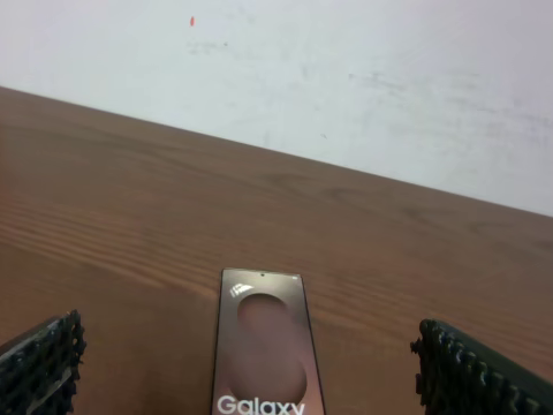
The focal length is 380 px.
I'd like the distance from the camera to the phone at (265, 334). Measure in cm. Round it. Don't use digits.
Twenty-nine centimetres.
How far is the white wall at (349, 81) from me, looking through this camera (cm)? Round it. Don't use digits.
Fifty-six centimetres.
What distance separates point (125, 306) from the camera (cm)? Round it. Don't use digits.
Thirty centimetres.
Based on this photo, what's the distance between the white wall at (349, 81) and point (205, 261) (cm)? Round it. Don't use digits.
Thirty-six centimetres.
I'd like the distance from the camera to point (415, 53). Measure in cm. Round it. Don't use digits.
Fifty-three centimetres.
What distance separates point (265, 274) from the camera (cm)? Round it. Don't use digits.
Thirty-five centimetres.
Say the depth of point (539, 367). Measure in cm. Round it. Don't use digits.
Thirty-four centimetres.
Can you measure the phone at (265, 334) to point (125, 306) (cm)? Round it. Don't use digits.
Twelve centimetres.
